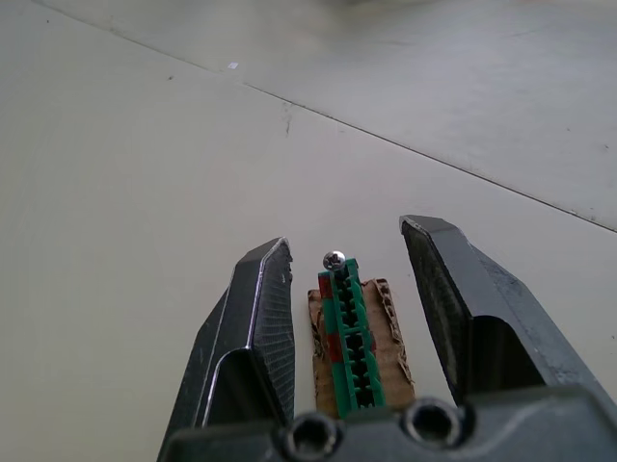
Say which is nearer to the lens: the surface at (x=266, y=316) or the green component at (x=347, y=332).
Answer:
surface at (x=266, y=316)
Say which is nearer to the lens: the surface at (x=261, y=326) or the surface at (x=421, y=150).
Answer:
surface at (x=261, y=326)
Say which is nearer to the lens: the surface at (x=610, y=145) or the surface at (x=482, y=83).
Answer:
surface at (x=610, y=145)
